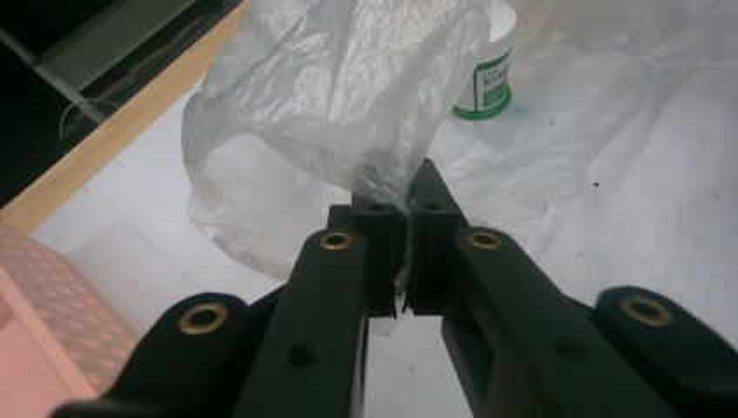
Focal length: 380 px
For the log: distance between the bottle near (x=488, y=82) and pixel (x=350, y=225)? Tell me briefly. 0.158 m
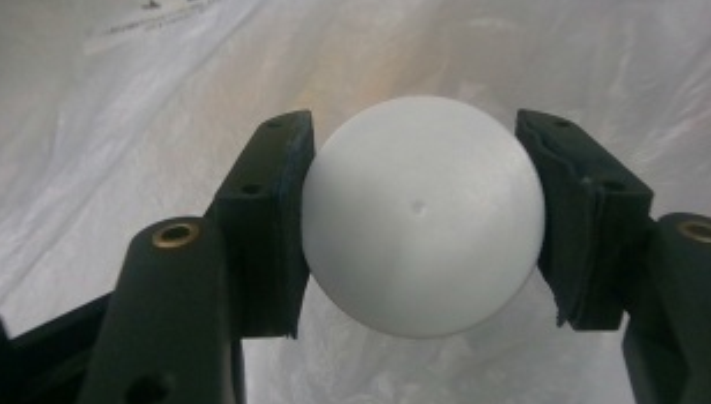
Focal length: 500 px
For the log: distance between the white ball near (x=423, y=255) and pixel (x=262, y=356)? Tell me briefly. 0.122 m
